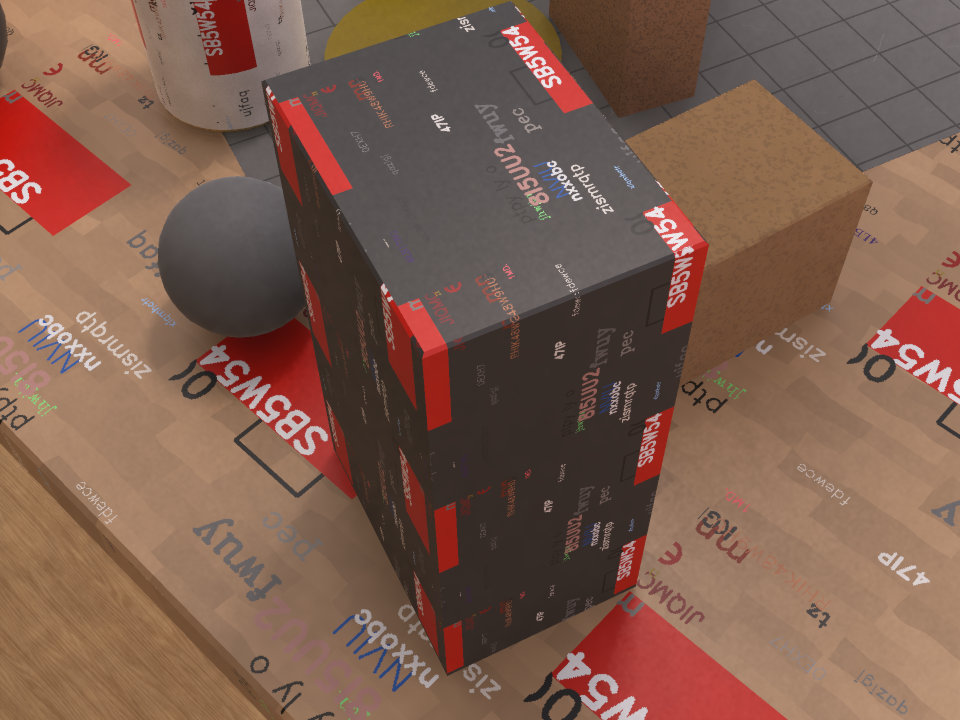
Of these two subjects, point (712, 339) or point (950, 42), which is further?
point (950, 42)

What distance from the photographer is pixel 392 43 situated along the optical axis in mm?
294

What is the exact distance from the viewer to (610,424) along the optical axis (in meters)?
0.296

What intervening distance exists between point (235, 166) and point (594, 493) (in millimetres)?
249

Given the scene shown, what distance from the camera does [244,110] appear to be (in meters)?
0.498

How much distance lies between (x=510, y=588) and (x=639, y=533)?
4.2 centimetres

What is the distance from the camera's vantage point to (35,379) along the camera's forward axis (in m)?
0.437

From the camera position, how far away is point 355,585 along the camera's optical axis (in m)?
0.389

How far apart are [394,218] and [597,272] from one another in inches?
1.77

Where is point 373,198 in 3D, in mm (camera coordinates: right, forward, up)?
(-23, 263, 35)

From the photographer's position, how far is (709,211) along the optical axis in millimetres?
395

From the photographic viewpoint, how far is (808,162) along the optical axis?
16.03 inches

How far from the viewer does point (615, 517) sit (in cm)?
33.9

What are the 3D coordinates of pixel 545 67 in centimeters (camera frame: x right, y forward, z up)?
(1.5, 28.8, 6.9)

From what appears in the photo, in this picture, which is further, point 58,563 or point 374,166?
point 58,563

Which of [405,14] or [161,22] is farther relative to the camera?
[405,14]

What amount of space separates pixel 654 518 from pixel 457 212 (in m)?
0.176
